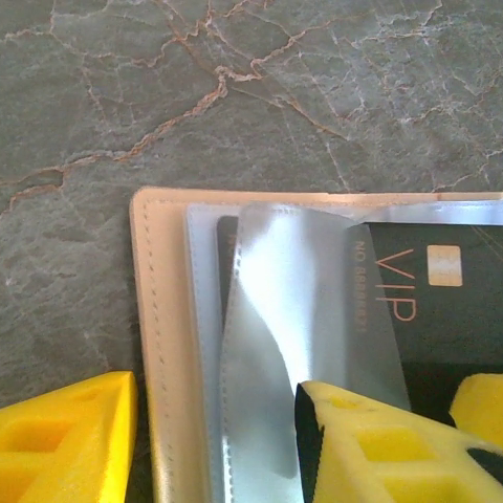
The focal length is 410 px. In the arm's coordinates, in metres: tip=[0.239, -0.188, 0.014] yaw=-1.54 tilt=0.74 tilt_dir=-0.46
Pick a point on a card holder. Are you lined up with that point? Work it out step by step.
Card holder: at (156, 314)
Where the gripper would land if lowered straight down: (217, 405)
Gap right in the image ~ -0.014 m
Gap up in the image ~ 0.019 m
Image right, in the arm's axes = (cos(yaw), sin(yaw)) = (cos(-1.54), sin(-1.54)) = (0.031, -1.000)
Image up, in the arm's axes = (-sin(yaw), cos(yaw)) = (1.000, 0.031)
Move = gap right * image right + gap up * image up = -0.014 * (0.031, -1.000) + 0.019 * (1.000, 0.031) = (0.019, 0.015) m
Goal = tip + move = (0.239, -0.188) + (0.019, 0.015) = (0.258, -0.173) m
Length of the move = sqrt(0.019**2 + 0.015**2) = 0.024 m
Lined up (within 0.02 m)? 0.024 >= 0.02, so no
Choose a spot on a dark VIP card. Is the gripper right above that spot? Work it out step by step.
Dark VIP card: at (468, 314)
Where the gripper would land if lowered straight down: (217, 405)
Gap right in the image ~ 0.064 m
Gap up in the image ~ 0.019 m
Image right, in the arm's axes = (cos(yaw), sin(yaw)) = (cos(-1.54), sin(-1.54)) = (0.031, -1.000)
Image up, in the arm's axes = (-sin(yaw), cos(yaw)) = (1.000, 0.031)
Move = gap right * image right + gap up * image up = 0.064 * (0.031, -1.000) + 0.019 * (1.000, 0.031) = (0.021, -0.063) m
Goal = tip + move = (0.239, -0.188) + (0.021, -0.063) = (0.260, -0.251) m
Length of the move = sqrt(0.021**2 + (-0.063)**2) = 0.066 m
Lined up (within 0.02 m)? 0.066 >= 0.02, so no
